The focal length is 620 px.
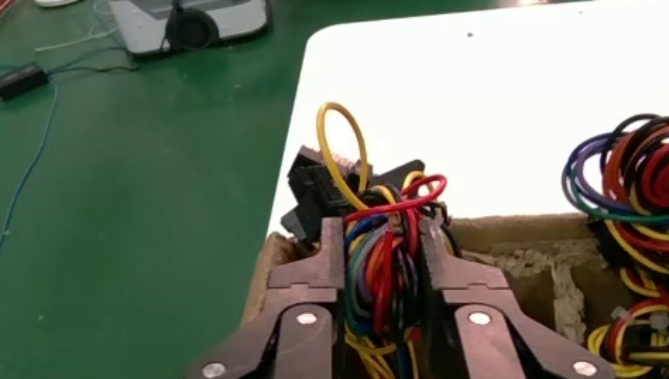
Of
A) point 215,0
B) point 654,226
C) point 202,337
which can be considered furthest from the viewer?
point 215,0

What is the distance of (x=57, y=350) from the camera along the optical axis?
4.980 feet

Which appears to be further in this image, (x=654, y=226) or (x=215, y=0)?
(x=215, y=0)

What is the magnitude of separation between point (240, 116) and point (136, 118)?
15.99 inches

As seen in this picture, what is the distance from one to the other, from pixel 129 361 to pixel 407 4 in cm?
182.3

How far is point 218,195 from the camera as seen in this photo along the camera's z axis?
1871 millimetres

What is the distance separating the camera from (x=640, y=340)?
187 mm

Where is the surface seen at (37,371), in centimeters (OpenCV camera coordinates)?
(-72.8, 44.5, 147.7)

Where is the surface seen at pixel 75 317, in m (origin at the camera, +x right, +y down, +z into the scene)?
(-0.677, 0.335, 1.590)

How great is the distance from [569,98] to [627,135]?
592 mm

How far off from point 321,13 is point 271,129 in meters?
0.804

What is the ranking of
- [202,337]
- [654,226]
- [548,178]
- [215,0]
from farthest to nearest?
1. [215,0]
2. [202,337]
3. [548,178]
4. [654,226]

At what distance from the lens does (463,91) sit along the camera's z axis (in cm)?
76.4

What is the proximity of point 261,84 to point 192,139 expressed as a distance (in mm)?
359

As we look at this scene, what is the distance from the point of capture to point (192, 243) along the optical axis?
173.3cm

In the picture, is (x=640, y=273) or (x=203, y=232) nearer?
(x=640, y=273)

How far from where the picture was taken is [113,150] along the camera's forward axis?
83.89 inches

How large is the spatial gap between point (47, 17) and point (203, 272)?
2.072 metres

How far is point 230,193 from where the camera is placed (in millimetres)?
1872

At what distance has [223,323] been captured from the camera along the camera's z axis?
4.950ft

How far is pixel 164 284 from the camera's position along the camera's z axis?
5.352ft

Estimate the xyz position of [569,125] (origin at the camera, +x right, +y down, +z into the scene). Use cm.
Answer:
(26.1, -7.0, 68.8)

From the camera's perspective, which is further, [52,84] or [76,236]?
[52,84]
